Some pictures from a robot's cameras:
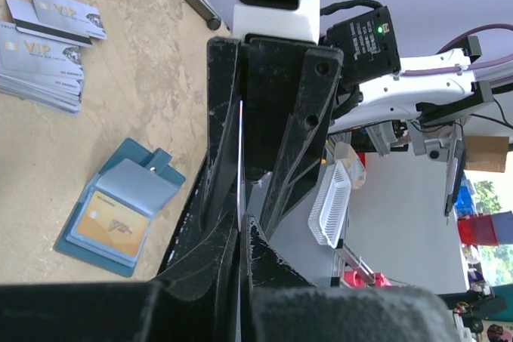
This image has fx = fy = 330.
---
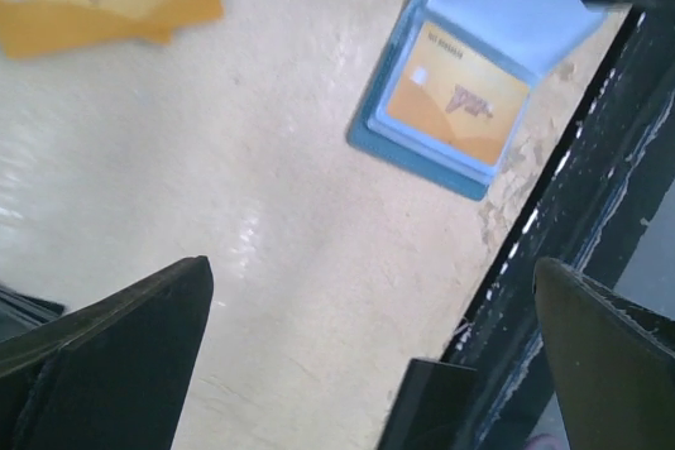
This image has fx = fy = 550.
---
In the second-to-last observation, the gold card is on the left.
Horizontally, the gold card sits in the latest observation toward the right.
